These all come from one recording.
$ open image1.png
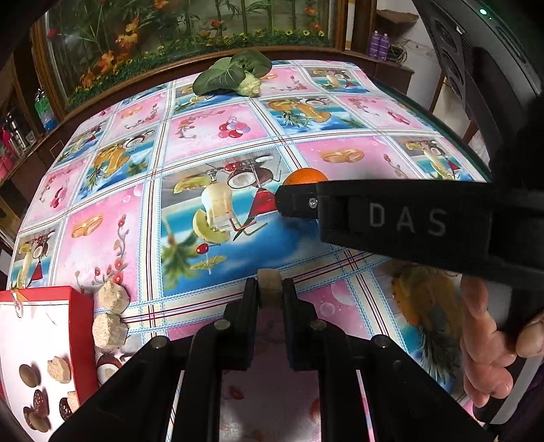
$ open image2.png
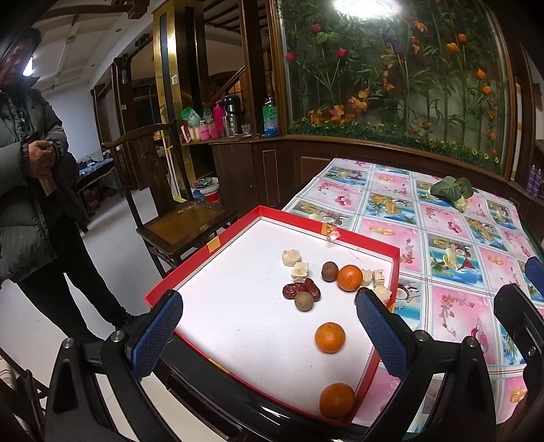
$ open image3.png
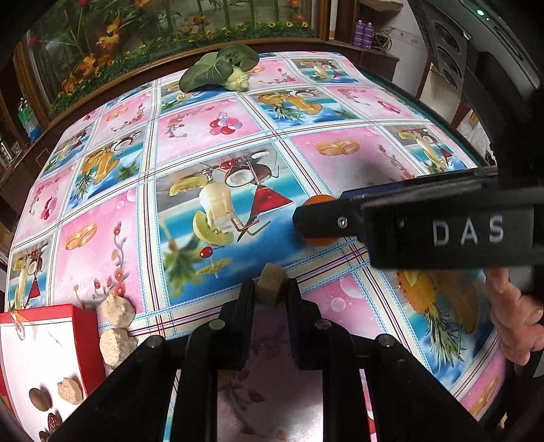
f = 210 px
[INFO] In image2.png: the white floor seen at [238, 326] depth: 21.7 cm
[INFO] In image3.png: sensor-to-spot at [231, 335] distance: 7.3 cm
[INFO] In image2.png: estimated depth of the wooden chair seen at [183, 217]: 102.4 cm
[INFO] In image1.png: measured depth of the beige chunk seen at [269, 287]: 11.2 cm
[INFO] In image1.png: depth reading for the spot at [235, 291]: 12.8 cm
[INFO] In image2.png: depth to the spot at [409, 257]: 29.5 cm
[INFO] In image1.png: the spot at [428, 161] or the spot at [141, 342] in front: The spot at [141, 342]
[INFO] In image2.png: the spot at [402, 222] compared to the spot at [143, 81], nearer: The spot at [402, 222]
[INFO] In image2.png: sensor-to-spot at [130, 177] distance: 299.7 cm
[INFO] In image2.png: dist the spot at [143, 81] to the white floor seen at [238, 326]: 529.0 cm
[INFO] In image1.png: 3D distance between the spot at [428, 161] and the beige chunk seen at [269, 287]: 26.3 cm
